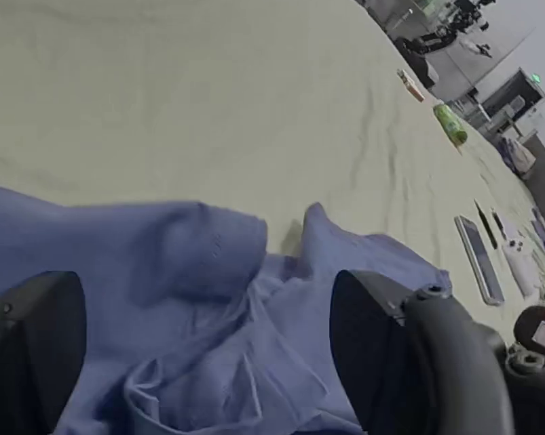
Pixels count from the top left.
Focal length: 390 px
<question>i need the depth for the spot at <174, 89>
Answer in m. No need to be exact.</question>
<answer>about 0.28 m</answer>
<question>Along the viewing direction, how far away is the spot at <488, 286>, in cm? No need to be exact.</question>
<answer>about 54 cm</answer>
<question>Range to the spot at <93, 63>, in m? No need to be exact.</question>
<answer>about 0.23 m</answer>
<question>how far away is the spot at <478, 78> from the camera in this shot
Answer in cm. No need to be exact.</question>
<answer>about 445 cm</answer>
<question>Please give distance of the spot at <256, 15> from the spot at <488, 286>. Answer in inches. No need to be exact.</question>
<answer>about 21 in</answer>
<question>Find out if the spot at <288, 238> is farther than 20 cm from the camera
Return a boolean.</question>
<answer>true</answer>
